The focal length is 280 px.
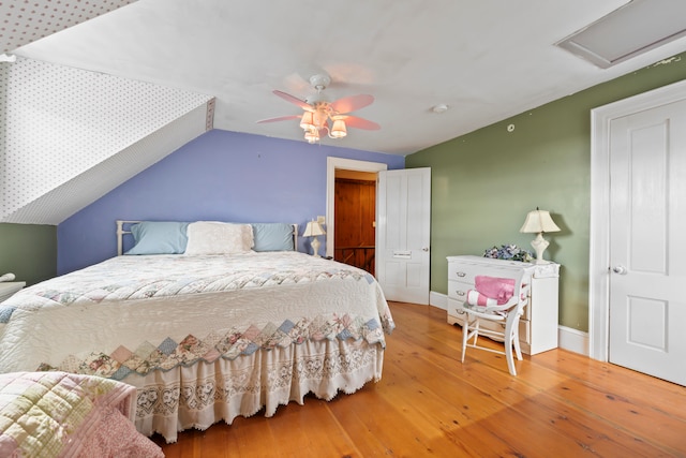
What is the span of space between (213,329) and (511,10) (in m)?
2.44

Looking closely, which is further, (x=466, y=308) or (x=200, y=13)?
(x=466, y=308)

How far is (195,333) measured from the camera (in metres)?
1.46

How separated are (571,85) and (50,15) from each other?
3.48 m

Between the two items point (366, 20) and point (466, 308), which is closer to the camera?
point (366, 20)

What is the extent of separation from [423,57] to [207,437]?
2.73m

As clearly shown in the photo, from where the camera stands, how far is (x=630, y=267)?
2.21m

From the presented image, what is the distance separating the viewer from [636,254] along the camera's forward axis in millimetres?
2178

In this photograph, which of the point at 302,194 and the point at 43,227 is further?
the point at 302,194

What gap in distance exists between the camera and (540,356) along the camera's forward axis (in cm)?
244

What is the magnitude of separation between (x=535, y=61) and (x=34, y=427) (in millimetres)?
3073

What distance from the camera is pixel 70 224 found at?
290cm

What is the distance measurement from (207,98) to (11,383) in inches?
100

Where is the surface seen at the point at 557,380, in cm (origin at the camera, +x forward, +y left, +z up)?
(204, -159, -112)

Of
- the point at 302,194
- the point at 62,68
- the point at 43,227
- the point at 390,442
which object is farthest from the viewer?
the point at 302,194

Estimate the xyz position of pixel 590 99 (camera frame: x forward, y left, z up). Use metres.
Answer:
(2.45, -2.19, 1.15)

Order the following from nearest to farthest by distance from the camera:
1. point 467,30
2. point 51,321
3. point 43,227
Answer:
1. point 51,321
2. point 467,30
3. point 43,227

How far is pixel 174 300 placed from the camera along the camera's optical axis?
4.63ft

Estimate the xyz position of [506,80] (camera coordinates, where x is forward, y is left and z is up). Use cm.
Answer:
(233, -138, 125)

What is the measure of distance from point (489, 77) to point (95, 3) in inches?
99.5

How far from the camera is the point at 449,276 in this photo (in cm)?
322

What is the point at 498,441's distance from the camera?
145 cm

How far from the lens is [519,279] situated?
222cm
